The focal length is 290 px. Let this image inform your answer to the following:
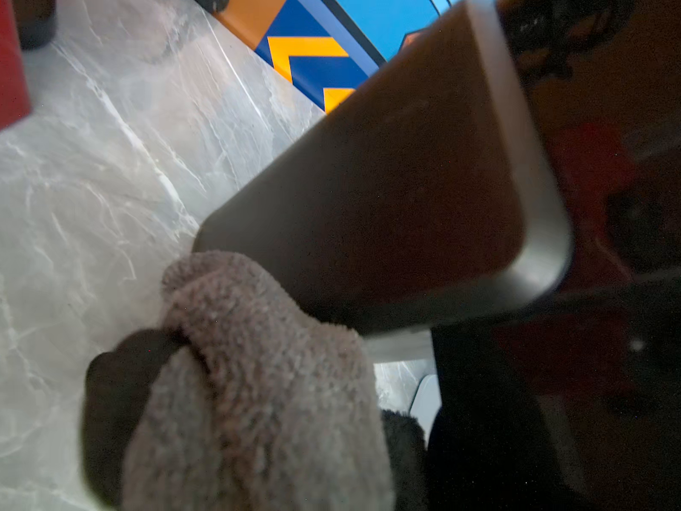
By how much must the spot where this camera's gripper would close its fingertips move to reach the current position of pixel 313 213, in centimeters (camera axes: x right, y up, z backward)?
(-0.6, 6.4, -1.5)

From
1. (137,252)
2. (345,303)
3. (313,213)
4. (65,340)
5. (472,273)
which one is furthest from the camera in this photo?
(137,252)

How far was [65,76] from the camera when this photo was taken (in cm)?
16.5

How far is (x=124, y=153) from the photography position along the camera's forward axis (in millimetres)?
177

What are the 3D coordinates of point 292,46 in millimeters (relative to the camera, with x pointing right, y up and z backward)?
(-55, 220, -316)

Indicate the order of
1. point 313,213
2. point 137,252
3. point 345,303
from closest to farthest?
point 345,303
point 313,213
point 137,252

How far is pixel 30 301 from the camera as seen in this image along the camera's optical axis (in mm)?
131

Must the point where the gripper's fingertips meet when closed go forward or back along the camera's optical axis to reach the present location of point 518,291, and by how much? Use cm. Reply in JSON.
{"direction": "back", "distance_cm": 3.5}

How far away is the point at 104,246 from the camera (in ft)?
0.516

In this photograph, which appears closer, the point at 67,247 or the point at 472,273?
the point at 472,273

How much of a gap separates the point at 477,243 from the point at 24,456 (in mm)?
195

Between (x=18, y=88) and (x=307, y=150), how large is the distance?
148 millimetres

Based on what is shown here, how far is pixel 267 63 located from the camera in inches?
11.85

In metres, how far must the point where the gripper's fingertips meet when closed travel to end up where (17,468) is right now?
0.140

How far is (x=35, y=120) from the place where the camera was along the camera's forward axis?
0.149m

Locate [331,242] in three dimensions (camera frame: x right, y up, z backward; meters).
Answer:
(-0.003, 0.004, -0.099)

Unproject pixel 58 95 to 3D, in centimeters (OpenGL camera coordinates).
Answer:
(-16.8, 8.9, -16.0)

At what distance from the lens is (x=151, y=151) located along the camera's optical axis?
190 mm

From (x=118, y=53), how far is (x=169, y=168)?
83 millimetres

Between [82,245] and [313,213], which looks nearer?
[313,213]

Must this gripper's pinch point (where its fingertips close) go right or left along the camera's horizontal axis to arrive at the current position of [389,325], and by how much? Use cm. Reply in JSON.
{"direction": "right", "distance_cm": 1.9}

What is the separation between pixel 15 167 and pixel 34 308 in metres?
0.070

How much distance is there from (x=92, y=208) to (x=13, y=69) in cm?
6.6

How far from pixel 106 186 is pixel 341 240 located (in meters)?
0.163

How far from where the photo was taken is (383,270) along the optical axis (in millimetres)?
81

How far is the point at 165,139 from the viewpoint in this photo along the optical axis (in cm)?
20.0

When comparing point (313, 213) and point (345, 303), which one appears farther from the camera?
point (313, 213)
